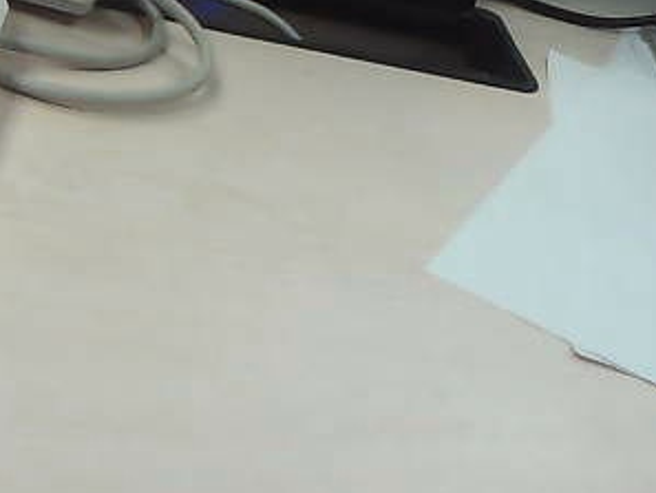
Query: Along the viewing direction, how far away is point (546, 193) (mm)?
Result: 473 mm
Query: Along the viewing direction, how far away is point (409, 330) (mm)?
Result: 359 mm
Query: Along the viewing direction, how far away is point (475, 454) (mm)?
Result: 314 mm
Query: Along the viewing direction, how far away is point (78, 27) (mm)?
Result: 490 mm
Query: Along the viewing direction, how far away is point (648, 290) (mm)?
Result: 425 mm
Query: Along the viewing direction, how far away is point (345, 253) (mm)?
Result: 390 mm
